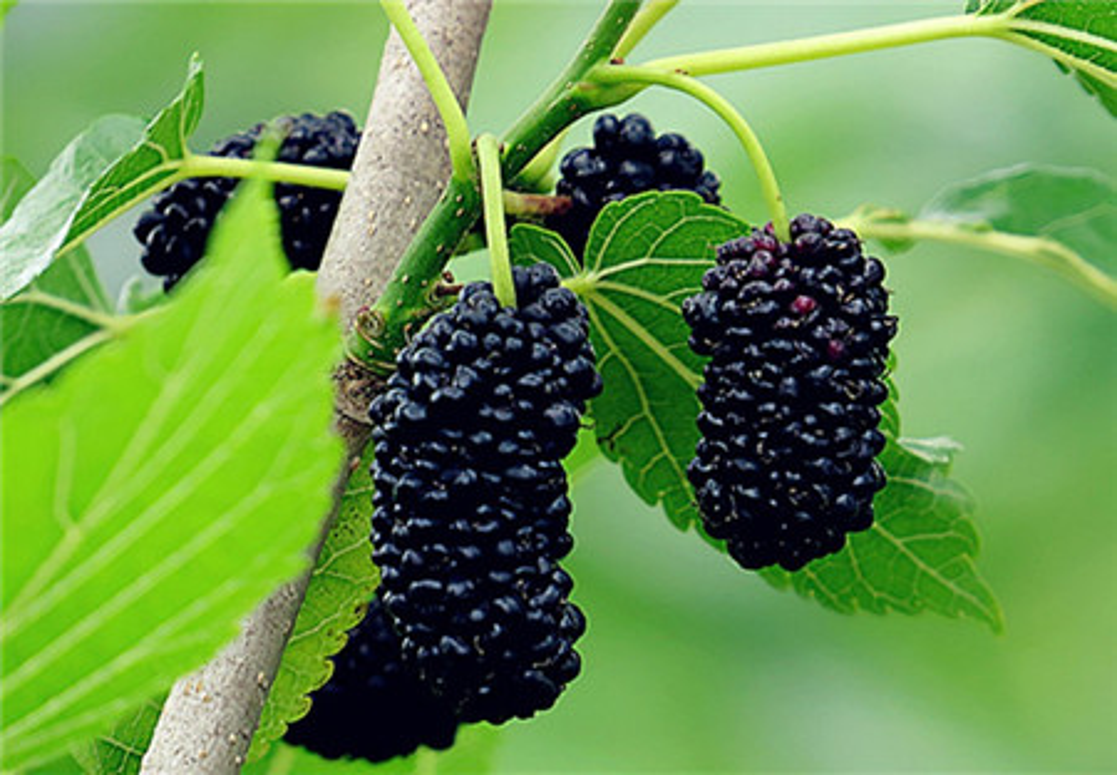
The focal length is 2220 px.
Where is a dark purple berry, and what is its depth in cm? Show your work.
Pixel: (790, 393)
Edges: (780, 565), (800, 217)
Size in pixels = sqrt((800 - 780)**2 + (565 - 217)**2) = 349 px
Physical size ~ 2.7 cm
Depth = focal length * physical size / size in pixels = 2220 * 2.7 / 349 = 17.2 cm
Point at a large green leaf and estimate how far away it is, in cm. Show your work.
Pixel: (671, 408)
Edges: (517, 229), (999, 622)
Size in pixels = sqrt((999 - 517)**2 + (622 - 229)**2) = 622 px
Physical size ~ 5.4 cm
Depth = focal length * physical size / size in pixels = 2220 * 5.4 / 622 = 19.3 cm
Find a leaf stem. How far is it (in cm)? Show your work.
Pixel: (832, 45)
Edges: (644, 65), (1009, 21)
Size in pixels = sqrt((1009 - 644)**2 + (65 - 21)**2) = 368 px
Physical size ~ 2.9 cm
Depth = focal length * physical size / size in pixels = 2220 * 2.9 / 368 = 17.5 cm
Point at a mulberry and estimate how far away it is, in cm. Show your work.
Pixel: (485, 498)
Edges: (470, 721), (515, 269)
Size in pixels = sqrt((515 - 470)**2 + (721 - 269)**2) = 454 px
Physical size ~ 3.3 cm
Depth = focal length * physical size / size in pixels = 2220 * 3.3 / 454 = 16.1 cm
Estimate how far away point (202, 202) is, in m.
0.202
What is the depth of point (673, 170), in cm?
19.1
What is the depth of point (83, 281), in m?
0.211
